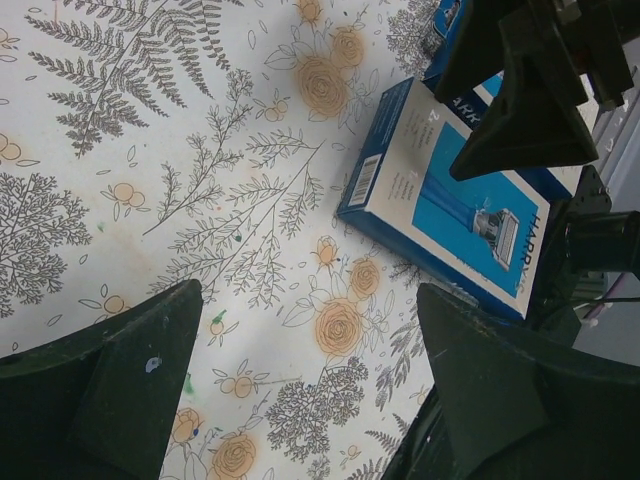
Do you have the flower-printed tablecloth in sight? True or false?
True.
What is the direct line distance between the surface at x=482, y=27 and the surface at x=171, y=462?
12.4 inches.
The surface at x=417, y=339 closer than 9.3 inches to the lens? True or false?
False.
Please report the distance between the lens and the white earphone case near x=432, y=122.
I'd need a view that shows the white earphone case, and this one doesn't.
